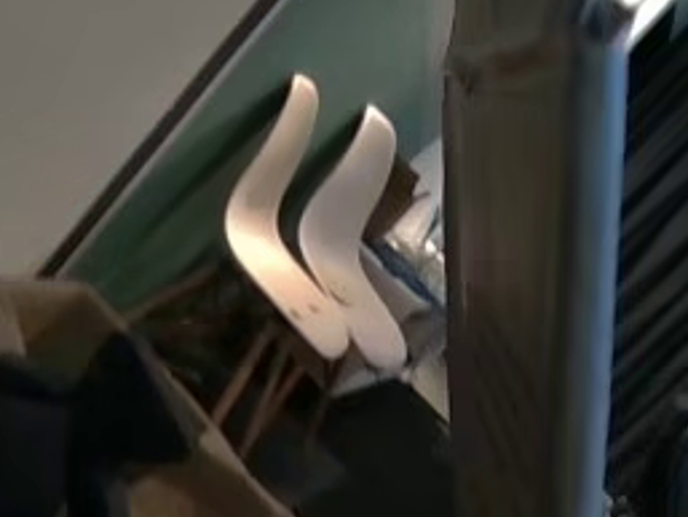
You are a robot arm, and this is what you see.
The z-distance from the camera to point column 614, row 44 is six centimetres.
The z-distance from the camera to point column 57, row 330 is thirty-eight centimetres.
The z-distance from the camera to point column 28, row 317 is thirty-six centimetres.
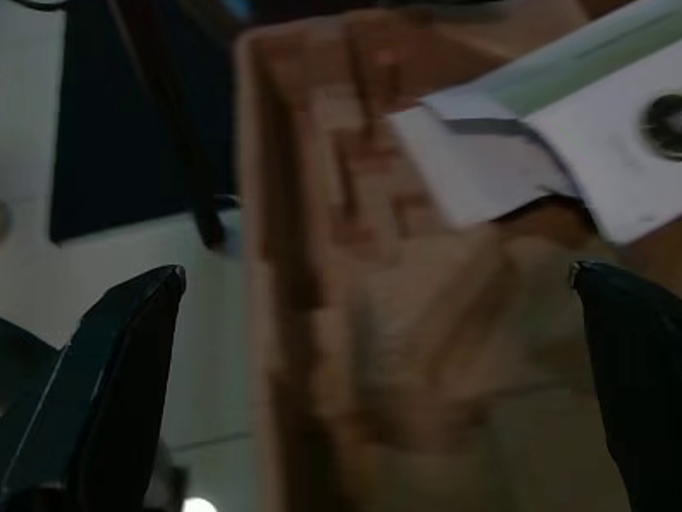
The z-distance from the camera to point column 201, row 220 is one hundred seven centimetres.
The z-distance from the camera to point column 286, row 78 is twenty-nine centimetres.
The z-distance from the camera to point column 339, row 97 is thirty centimetres.
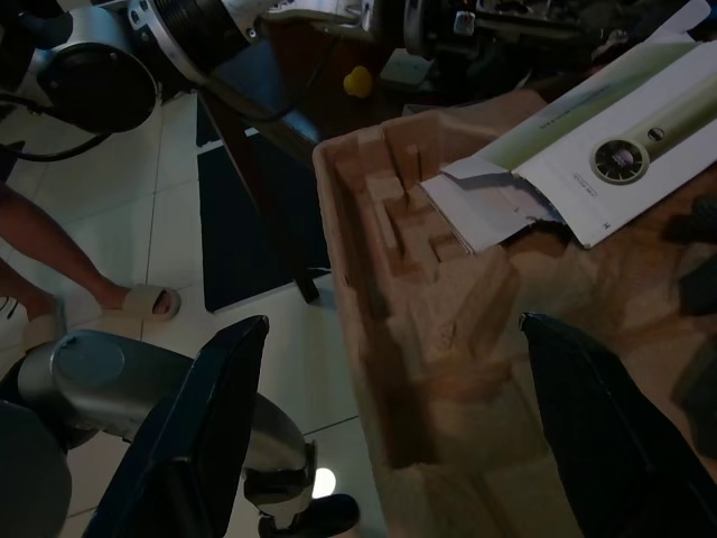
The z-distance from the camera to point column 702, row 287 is nineteen centimetres.
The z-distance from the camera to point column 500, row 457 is seventeen centimetres.
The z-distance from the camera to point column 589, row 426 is eight centimetres.
